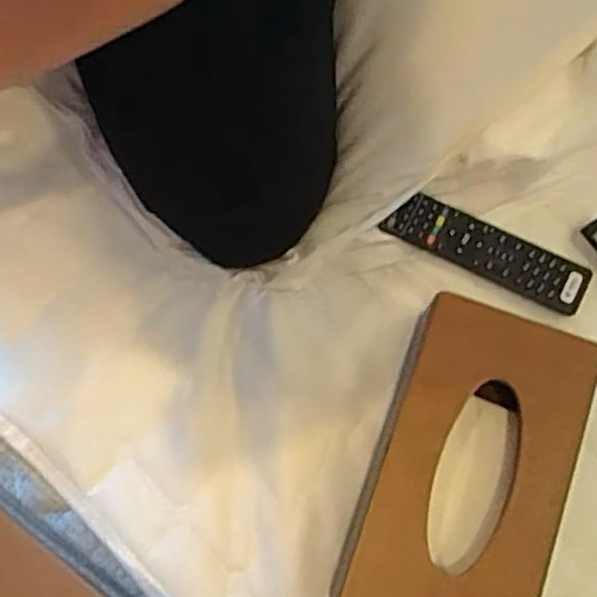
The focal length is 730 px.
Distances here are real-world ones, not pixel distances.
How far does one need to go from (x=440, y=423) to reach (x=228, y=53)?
35.8 centimetres

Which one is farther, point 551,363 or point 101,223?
point 101,223

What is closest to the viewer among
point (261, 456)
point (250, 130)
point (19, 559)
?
point (19, 559)

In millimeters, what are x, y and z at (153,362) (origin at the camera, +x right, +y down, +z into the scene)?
(-118, 52, 597)

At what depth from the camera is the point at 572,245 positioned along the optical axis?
2.078ft

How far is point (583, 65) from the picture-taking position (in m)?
0.623

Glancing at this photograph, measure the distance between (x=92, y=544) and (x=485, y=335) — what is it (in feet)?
1.123

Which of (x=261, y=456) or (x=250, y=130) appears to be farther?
(x=250, y=130)

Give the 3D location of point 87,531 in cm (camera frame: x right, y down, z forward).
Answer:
(-16.5, 18.3, 56.8)

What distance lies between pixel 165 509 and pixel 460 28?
43.2 centimetres

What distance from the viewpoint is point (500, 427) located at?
56.2cm

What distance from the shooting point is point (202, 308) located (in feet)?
2.033

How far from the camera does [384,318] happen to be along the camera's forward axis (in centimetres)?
62.1

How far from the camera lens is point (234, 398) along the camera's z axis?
1.948 ft

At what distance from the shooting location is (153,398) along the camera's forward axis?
0.588 meters

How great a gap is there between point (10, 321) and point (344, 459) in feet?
0.964

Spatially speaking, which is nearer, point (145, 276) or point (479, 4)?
point (479, 4)

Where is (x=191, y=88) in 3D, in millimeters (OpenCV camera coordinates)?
(-94, -186, 657)

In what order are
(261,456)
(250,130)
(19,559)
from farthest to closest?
(250,130), (261,456), (19,559)

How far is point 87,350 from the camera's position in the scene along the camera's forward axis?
0.599 m

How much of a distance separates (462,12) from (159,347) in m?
0.350

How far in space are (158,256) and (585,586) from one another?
0.433m

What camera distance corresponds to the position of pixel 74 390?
584 mm
